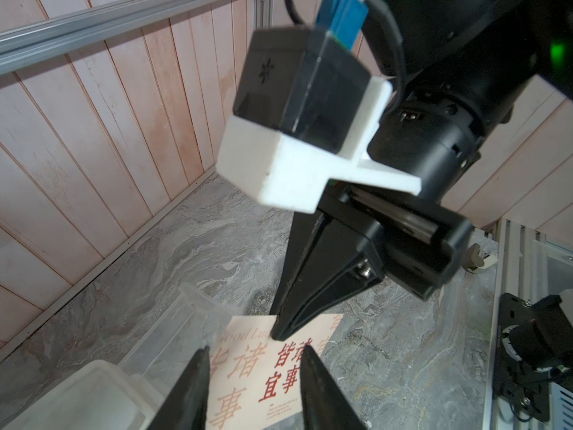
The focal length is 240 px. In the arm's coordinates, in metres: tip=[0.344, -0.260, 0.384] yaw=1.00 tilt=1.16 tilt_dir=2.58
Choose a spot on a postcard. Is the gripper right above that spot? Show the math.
Postcard: at (248, 375)
Spot straight below the gripper: (257, 378)
Gap right in the picture ≈ -0.005 m
Gap up in the picture ≈ 0.002 m
Picture right, in the arm's axes = (cos(yaw), sin(yaw)) = (cos(1.00), sin(1.00)) = (0.540, 0.841)
Picture up, in the arm's axes = (-sin(yaw), cos(yaw)) = (-0.841, 0.540)
Move = gap right * picture right + gap up * picture up = -0.005 * (0.540, 0.841) + 0.002 * (-0.841, 0.540) = (-0.004, -0.003) m
Target = tip + move = (0.344, -0.260) + (-0.004, -0.003) = (0.340, -0.263) m
Length of the move = sqrt((-0.004)^2 + (-0.003)^2) = 0.005 m
Lined up (within 0.02 m)? 0.005 < 0.02, so yes
